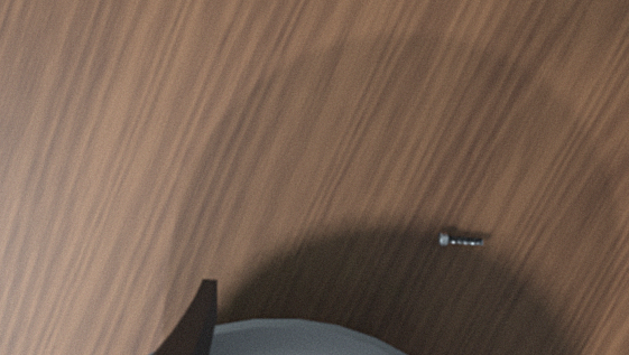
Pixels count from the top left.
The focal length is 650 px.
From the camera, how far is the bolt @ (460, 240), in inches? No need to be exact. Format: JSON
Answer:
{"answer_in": 10}
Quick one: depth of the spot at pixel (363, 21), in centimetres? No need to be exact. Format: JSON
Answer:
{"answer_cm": 24}
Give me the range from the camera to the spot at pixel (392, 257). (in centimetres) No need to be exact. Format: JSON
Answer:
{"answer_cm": 27}
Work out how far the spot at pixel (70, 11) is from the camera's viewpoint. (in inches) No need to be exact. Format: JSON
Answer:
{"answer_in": 9}
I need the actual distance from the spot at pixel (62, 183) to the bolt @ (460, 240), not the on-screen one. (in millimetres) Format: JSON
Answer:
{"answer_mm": 161}
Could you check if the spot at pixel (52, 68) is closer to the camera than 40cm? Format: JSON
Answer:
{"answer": true}
